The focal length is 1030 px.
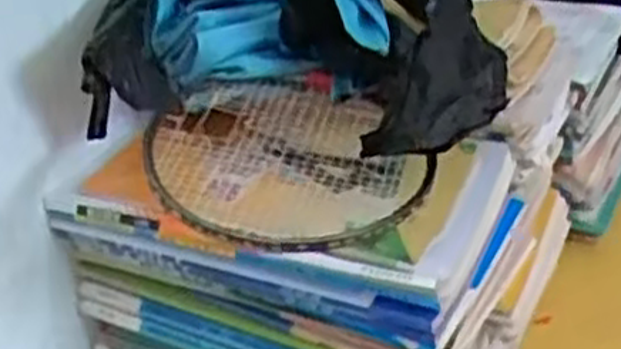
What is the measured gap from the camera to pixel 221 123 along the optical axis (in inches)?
28.87

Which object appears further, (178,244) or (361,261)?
(178,244)

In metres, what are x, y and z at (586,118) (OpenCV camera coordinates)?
(0.282, -0.057, 1.054)

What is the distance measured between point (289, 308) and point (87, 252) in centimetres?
17.0

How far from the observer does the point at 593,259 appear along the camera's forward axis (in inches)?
50.99

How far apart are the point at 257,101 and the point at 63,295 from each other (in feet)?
0.688

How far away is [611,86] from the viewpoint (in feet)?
3.656

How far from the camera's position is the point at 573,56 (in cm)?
98.0

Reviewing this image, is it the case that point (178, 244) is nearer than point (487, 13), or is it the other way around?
point (178, 244)

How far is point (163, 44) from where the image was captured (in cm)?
79.2

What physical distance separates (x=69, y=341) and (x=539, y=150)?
41.4 centimetres

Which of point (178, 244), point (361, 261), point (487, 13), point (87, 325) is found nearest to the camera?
point (361, 261)

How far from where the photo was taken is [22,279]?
2.389 ft

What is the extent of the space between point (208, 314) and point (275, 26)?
229 mm

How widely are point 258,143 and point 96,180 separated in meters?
0.133

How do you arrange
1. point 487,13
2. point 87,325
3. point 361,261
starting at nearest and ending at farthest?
point 361,261, point 87,325, point 487,13

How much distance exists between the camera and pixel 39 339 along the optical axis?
0.751 m

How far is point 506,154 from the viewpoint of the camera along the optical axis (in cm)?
80.4

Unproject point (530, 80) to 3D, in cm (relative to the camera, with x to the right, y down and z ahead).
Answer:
(18.8, -8.0, 88.1)

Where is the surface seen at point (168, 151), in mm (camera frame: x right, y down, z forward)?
(-95, -15, 683)

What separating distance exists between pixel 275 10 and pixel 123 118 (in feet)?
0.508

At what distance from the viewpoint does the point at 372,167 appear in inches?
27.35

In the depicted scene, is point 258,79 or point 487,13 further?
point 487,13
